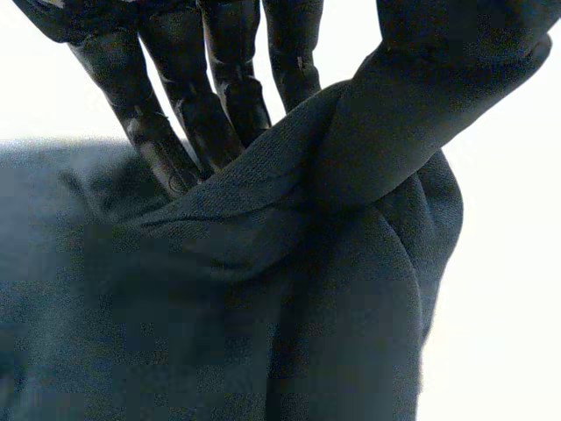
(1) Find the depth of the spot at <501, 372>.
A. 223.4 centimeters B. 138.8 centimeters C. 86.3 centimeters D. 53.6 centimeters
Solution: D
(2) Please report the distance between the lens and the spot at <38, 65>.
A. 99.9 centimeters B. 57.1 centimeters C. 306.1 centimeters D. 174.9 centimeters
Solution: B
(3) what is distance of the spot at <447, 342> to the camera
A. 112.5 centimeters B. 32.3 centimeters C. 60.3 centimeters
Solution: C
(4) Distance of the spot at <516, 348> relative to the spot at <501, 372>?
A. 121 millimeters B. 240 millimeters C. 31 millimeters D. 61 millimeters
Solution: D
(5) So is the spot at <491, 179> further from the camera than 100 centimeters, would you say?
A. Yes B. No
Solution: B
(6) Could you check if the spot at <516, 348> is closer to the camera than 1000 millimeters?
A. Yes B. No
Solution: A
